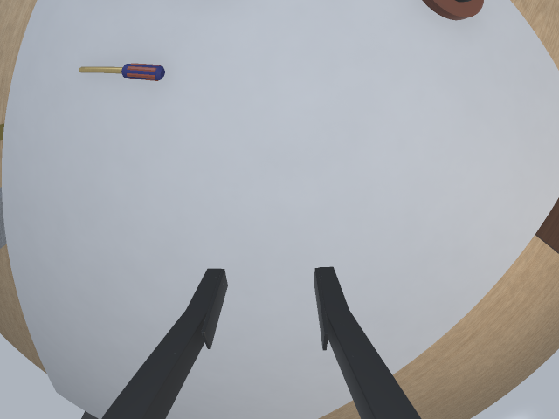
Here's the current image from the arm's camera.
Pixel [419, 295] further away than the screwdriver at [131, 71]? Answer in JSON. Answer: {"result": true}
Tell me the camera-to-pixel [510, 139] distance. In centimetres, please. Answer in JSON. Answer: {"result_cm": 23.8}
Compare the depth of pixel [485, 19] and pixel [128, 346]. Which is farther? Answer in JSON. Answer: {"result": "pixel [128, 346]"}
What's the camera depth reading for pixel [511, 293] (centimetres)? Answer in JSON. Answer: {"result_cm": 116.7}
